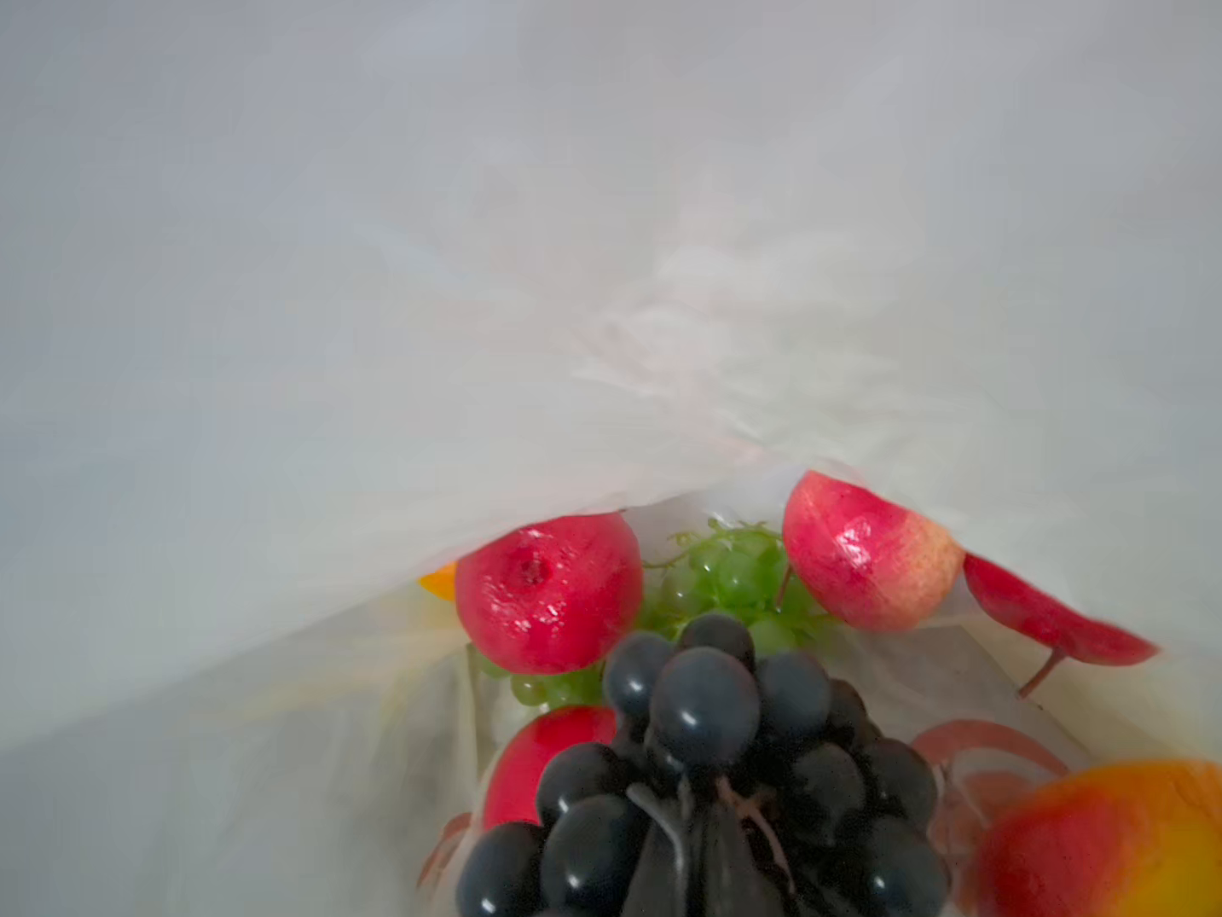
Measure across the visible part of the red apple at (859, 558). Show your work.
Real size ≈ 5.3 cm
Endpoints: (784, 523), (943, 597)
Size in the image = √((943 - 784)² + (597 - 523)²) = 175 px
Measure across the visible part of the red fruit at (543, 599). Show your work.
Real size ≈ 5.3 cm
Endpoints: (461, 620), (642, 575)
Size in the image = √((642 - 461)² + (620 - 575)²) = 187 px
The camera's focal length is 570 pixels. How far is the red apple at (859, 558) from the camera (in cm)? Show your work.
Depth = focal length × real size / size in the image = 570 × 5.3 / 175 = 17.3 cm
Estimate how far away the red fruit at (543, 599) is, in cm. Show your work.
Depth = focal length × real size / size in the image = 570 × 5.3 / 187 = 16.2 cm
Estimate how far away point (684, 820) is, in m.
0.089
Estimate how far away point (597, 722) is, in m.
0.180
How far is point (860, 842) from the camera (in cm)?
9.1
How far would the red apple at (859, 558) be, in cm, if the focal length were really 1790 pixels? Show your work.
Depth = focal length × real size / size in the image = 1790 × 5.3 / 175 = 54.2 cm
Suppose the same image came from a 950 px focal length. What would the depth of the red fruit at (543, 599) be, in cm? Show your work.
Depth = focal length × real size / size in the image = 950 × 5.3 / 187 = 26.9 cm
